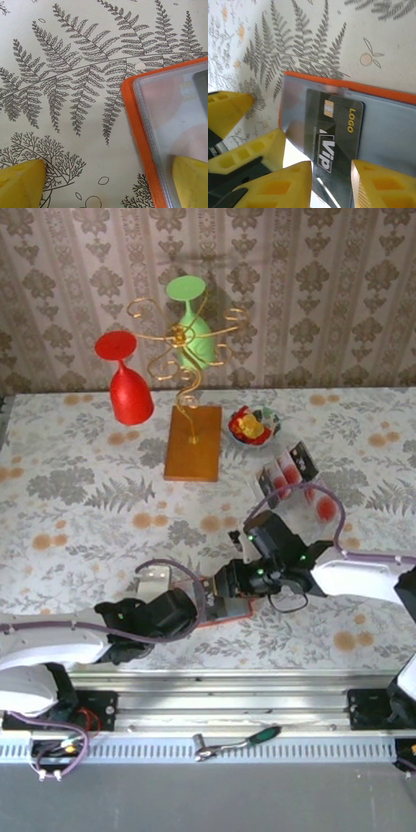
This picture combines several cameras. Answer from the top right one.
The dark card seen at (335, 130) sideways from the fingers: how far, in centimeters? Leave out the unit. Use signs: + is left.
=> -0.3
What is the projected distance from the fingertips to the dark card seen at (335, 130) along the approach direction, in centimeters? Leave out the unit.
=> 3.7
